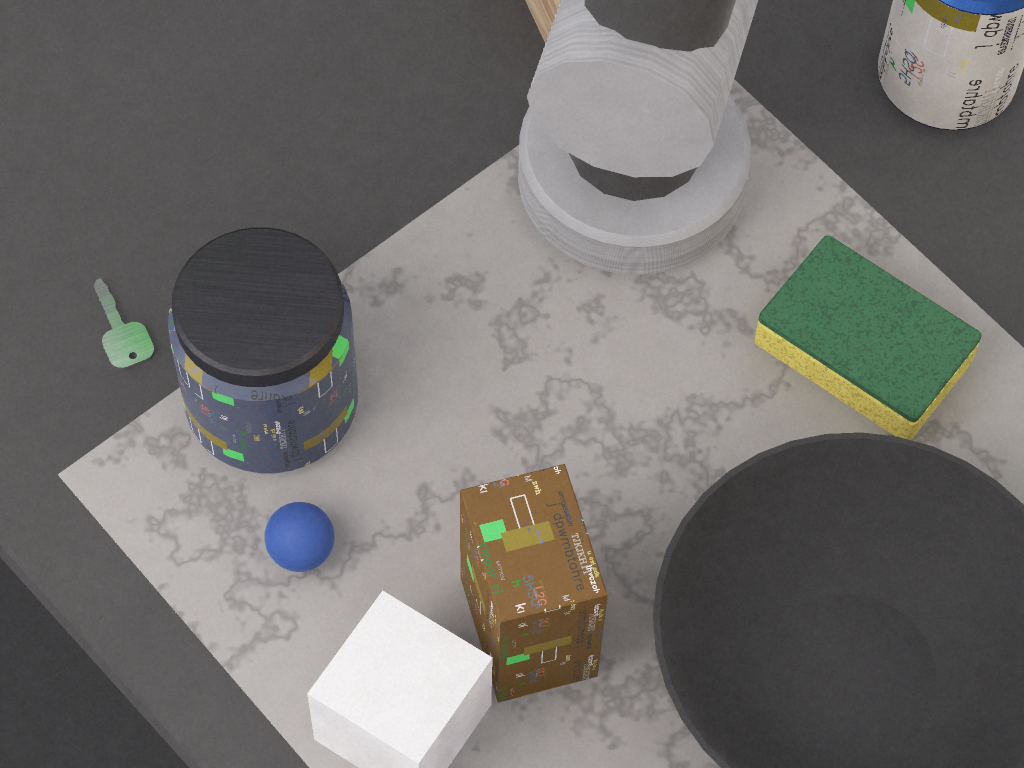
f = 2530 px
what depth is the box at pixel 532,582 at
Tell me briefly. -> Roughly 1.095 meters from the viewpoint.
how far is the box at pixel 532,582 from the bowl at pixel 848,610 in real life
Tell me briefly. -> roughly 0.181 meters
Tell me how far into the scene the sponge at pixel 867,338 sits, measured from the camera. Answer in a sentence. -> It's 1.234 meters away.
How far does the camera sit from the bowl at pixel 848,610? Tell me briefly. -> 1.194 meters, roughly.
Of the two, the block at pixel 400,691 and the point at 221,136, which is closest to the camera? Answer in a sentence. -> The block at pixel 400,691 is closer.
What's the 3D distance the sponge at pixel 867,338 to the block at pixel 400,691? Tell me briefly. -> Close to 0.299 meters.
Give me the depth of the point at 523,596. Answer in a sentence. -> The camera is 1.092 meters from the point at 523,596.
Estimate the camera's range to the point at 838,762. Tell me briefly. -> Roughly 1.157 meters from the viewpoint.
